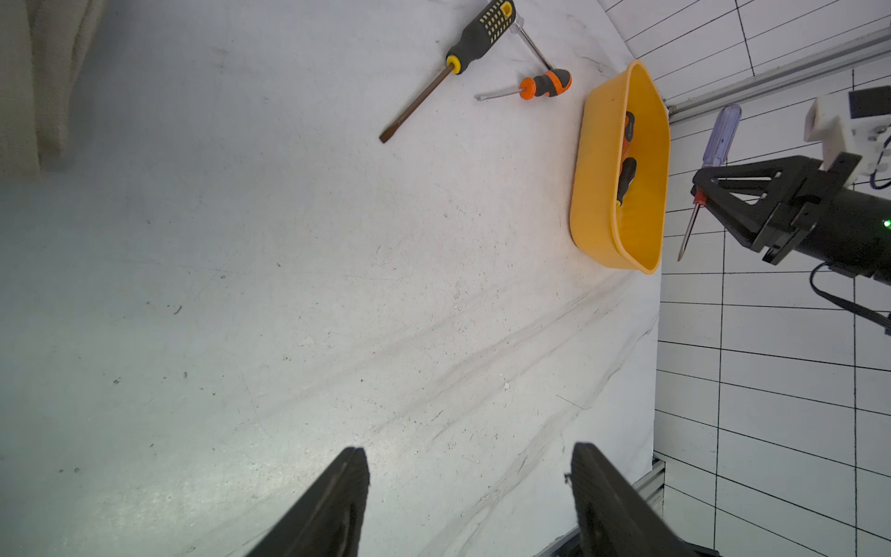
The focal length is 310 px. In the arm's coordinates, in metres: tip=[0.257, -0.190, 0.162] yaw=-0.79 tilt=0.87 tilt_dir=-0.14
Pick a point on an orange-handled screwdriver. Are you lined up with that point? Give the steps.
Orange-handled screwdriver: pixel (549, 84)
Going straight down, the gripper lands at: (303, 365)
Error right in the picture ≈ 0.243 m
Error up in the picture ≈ 0.254 m
Picture right, in the arm's axes = (cos(yaw), sin(yaw)) = (cos(-0.79), sin(-0.79)) = (0.704, -0.710)
Picture up, in the arm's axes = (-sin(yaw), cos(yaw)) = (0.710, 0.704)
Move = error right · picture right + error up · picture up = 0.243 · (0.704, -0.710) + 0.254 · (0.710, 0.704) = (0.351, 0.006) m
Goal = tip + move = (0.257, -0.190) + (0.351, 0.006) = (0.608, -0.184) m
Distance to move = √(0.351² + 0.006²) = 0.351 m
Lined up (within 0.02 m)? 0.351 ≥ 0.02, so no
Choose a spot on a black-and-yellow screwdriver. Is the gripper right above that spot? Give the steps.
Black-and-yellow screwdriver: pixel (493, 22)
Going straight down, the gripper lands at: (303, 365)
Error right in the picture ≈ 0.147 m
Error up in the picture ≈ 0.266 m
Picture right, in the arm's axes = (cos(yaw), sin(yaw)) = (cos(-0.79), sin(-0.79)) = (0.704, -0.710)
Picture up, in the arm's axes = (-sin(yaw), cos(yaw)) = (0.710, 0.704)
Move = error right · picture right + error up · picture up = 0.147 · (0.704, -0.710) + 0.266 · (0.710, 0.704) = (0.292, 0.083) m
Goal = tip + move = (0.257, -0.190) + (0.292, 0.083) = (0.549, -0.107) m
Distance to move = √(0.292² + 0.083²) = 0.304 m
Lined up (within 0.02 m)? 0.304 ≥ 0.02, so no
